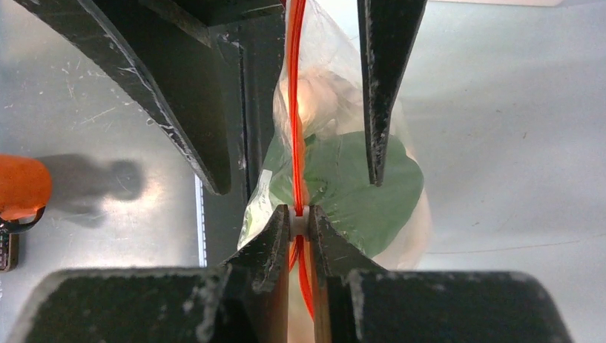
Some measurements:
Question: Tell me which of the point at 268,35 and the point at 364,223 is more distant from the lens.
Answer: point at 268,35

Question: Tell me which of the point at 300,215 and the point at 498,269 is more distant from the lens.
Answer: point at 498,269

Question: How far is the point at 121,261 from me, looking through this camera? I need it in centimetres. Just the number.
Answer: 41.3

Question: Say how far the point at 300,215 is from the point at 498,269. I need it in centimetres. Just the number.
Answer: 31.2

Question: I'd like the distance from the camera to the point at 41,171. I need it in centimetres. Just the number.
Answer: 42.3

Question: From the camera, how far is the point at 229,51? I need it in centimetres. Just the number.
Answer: 40.2

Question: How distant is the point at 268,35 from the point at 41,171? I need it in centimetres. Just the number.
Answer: 35.2

